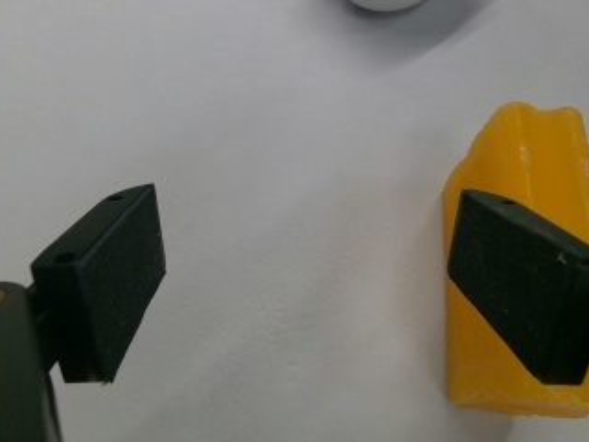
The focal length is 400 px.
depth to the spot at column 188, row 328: 17.6 centimeters
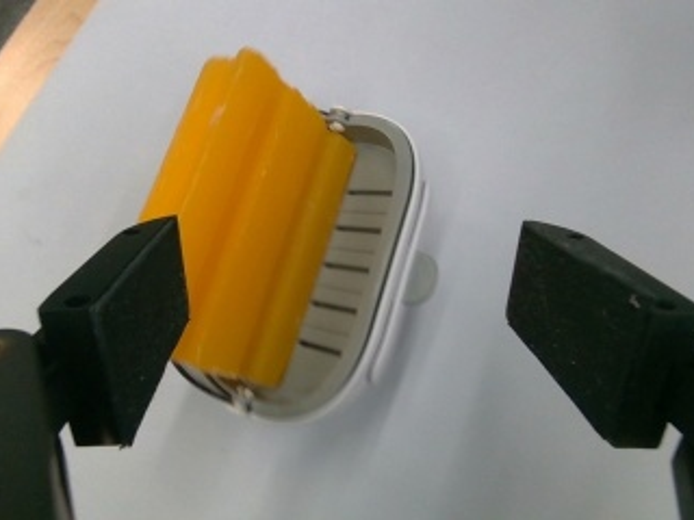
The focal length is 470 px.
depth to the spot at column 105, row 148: 25.7 centimeters
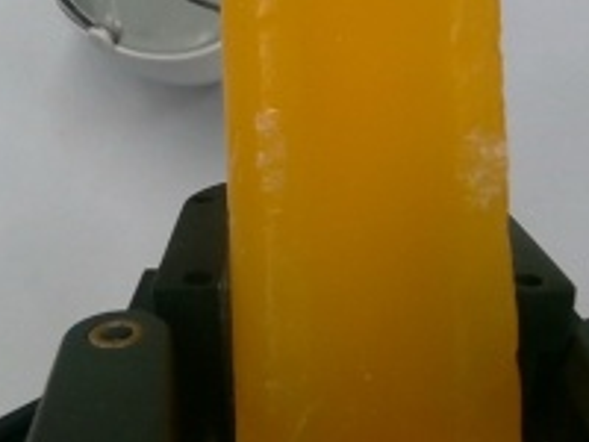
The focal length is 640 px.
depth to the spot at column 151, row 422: 6.1 centimeters
